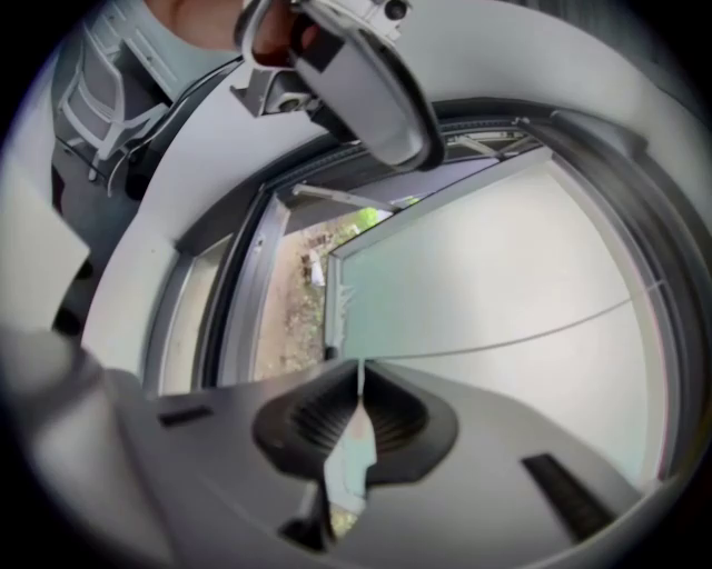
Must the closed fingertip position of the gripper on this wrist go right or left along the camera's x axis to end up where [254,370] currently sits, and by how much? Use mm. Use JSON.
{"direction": "left", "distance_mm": 212}

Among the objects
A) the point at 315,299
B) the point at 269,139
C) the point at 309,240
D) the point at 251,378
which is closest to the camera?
the point at 251,378

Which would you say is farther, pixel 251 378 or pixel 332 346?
pixel 332 346

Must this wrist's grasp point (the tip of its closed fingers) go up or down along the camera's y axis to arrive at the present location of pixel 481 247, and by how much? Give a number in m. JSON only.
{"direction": "up", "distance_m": 0.127}

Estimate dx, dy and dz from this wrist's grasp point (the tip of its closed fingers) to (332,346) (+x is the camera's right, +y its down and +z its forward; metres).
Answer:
(-0.076, 0.139, 0.357)

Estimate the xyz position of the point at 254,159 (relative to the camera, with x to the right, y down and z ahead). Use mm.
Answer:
(-291, -331, 351)

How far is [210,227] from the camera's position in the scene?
500mm

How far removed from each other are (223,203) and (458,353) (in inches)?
30.07

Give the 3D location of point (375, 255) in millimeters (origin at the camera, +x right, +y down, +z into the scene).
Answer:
(47, -80, 521)

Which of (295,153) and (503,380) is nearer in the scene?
(503,380)

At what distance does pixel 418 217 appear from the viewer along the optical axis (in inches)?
18.00

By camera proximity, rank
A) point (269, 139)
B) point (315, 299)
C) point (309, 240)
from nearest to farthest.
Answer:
point (269, 139) → point (315, 299) → point (309, 240)

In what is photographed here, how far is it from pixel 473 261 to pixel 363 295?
11.92 inches

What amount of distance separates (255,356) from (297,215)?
0.42 metres

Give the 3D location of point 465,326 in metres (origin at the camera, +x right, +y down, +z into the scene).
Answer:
(0.208, 0.091, 0.294)

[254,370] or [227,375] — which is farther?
[254,370]

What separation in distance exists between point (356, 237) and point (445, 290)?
32.8cm

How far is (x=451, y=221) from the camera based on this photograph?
1.285ft

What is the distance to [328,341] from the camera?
0.47 meters

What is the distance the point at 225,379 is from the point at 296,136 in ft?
1.72

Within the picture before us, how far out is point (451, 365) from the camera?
0.28m

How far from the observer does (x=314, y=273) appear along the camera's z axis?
5.895 feet

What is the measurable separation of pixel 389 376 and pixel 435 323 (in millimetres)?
291

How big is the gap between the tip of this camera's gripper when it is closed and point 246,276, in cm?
27.5

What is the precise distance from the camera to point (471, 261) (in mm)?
328

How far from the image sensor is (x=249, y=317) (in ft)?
0.97

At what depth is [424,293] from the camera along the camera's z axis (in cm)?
37.3
